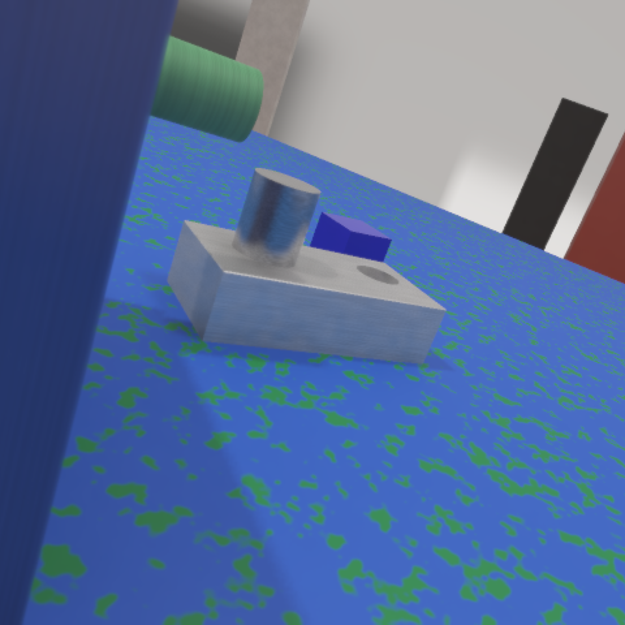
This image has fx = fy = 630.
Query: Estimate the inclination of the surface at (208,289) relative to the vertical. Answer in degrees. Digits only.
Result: 0
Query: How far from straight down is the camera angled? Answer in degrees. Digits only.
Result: 71
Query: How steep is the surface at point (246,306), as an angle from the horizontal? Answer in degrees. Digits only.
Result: 90
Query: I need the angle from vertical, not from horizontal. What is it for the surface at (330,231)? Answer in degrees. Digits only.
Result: 0
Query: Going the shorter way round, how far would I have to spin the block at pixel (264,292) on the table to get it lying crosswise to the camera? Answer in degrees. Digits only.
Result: 26
